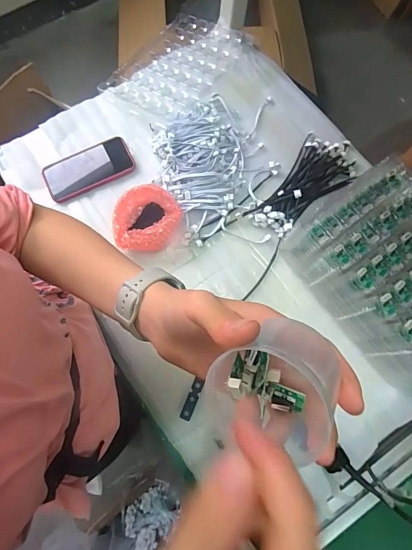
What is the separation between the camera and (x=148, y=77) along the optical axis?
65.0cm

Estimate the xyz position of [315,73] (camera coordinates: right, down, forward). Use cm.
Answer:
(52.6, -100.5, 164.5)

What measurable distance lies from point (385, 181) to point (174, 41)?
1.682 ft

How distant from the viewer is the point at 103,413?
1.515 feet

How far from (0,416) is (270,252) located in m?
0.477

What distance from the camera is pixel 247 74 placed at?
0.677 meters

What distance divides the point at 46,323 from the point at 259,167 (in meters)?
0.484

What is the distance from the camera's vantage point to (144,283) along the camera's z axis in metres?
0.284

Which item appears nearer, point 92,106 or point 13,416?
point 13,416

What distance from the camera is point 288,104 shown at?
0.683 meters

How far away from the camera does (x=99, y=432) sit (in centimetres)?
44.9

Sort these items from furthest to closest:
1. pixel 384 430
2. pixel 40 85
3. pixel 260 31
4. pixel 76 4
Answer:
pixel 76 4 > pixel 260 31 > pixel 40 85 > pixel 384 430

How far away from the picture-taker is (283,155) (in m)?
0.655

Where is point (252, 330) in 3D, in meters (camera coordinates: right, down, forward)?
(0.023, 0.026, 0.182)

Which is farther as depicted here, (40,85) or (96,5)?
(96,5)

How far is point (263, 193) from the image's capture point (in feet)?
2.089

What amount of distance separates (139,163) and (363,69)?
58.47 inches

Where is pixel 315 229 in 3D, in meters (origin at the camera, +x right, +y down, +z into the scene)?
(0.161, -0.074, 0.526)

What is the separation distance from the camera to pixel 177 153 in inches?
24.12

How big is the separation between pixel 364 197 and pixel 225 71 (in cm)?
36.0

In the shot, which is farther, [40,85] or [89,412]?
[40,85]

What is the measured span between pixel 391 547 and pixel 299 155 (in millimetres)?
1261

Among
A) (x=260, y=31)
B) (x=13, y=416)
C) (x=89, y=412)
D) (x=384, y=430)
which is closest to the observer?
(x=13, y=416)
